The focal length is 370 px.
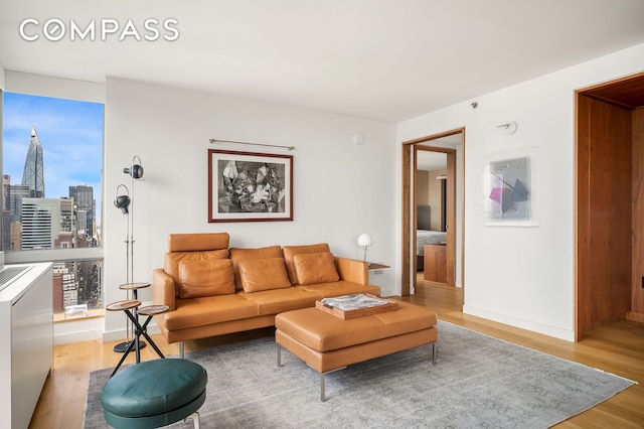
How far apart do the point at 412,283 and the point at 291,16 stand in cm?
449

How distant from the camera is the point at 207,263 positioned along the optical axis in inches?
151

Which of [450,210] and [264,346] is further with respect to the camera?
[450,210]

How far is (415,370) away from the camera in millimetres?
2980

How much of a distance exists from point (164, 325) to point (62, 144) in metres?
2.34

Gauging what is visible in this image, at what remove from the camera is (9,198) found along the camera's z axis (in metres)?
3.72

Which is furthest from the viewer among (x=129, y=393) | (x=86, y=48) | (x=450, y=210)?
(x=450, y=210)

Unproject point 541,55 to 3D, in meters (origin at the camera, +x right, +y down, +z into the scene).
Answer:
(2.01, -1.45, 3.39)

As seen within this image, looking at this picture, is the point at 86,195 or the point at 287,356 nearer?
the point at 287,356

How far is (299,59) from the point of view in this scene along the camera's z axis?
3.47 metres

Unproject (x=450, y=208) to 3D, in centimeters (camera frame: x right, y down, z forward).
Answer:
(227, -10, 654)

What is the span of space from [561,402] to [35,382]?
11.2ft

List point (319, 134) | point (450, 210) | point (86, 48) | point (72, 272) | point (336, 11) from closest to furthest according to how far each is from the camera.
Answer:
point (336, 11) → point (86, 48) → point (72, 272) → point (319, 134) → point (450, 210)

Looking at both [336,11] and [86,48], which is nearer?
[336,11]

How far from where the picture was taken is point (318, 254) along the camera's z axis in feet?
15.2

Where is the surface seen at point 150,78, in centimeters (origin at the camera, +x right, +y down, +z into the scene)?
(-181, -144, 390)

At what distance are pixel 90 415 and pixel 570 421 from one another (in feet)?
9.74

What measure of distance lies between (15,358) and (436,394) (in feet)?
8.14

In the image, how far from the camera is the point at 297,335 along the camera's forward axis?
8.98ft

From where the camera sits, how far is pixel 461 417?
7.48ft

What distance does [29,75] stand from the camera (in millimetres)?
3781

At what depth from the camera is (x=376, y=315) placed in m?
2.96

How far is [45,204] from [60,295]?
3.17ft
